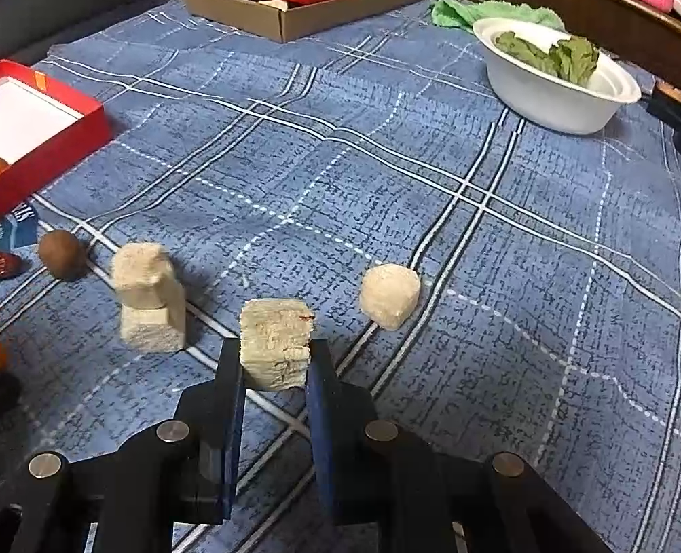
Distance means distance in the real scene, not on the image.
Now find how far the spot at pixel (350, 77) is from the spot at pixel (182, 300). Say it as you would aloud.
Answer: twenty-four centimetres
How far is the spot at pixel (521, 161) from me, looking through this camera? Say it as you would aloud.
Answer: twenty-five centimetres
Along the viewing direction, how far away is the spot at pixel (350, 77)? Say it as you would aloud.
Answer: thirty-one centimetres
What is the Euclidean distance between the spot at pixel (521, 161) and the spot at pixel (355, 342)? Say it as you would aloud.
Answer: seventeen centimetres
